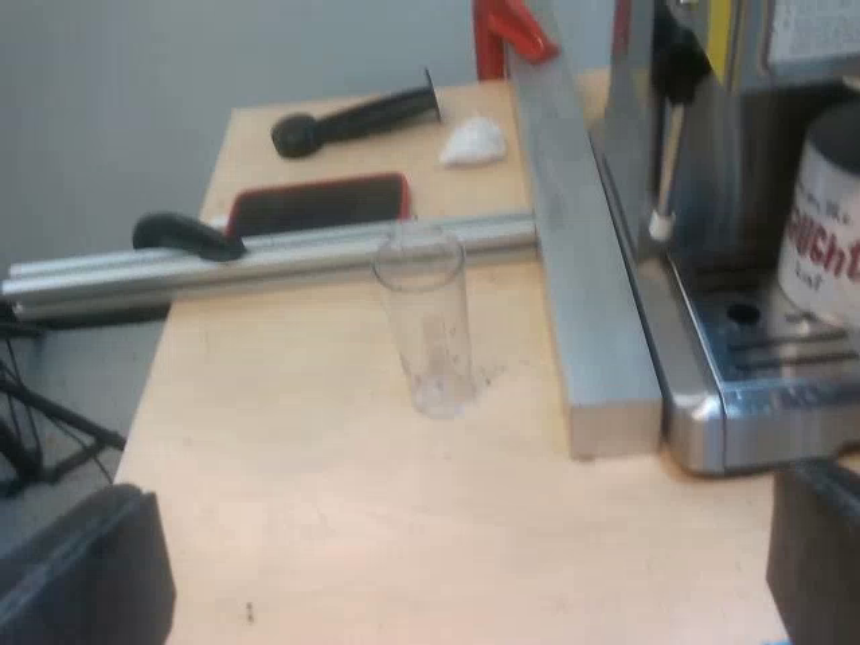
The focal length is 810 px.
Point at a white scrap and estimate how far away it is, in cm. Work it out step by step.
Pixel: (473, 141)
Edges: (444, 141), (505, 141)
Size in the image = 505 − 444 = 61 px
True size ≈ 5.2 cm
Depth = focal length × true size ÷ size in the image = 810 × 5.2 ÷ 61 = 69.0 cm
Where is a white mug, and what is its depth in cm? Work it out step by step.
Pixel: (823, 235)
Edges: (818, 117), (818, 315)
Size in the image = 315 − 117 = 198 px
True size ≈ 10.5 cm
Depth = focal length × true size ÷ size in the image = 810 × 10.5 ÷ 198 = 43.0 cm
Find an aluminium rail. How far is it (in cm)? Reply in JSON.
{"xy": [269, 254], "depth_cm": 60.1}
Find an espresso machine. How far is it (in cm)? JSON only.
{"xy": [733, 391], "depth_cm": 42.5}
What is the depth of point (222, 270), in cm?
59.9
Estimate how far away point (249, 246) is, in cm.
61.0
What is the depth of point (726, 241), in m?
0.502
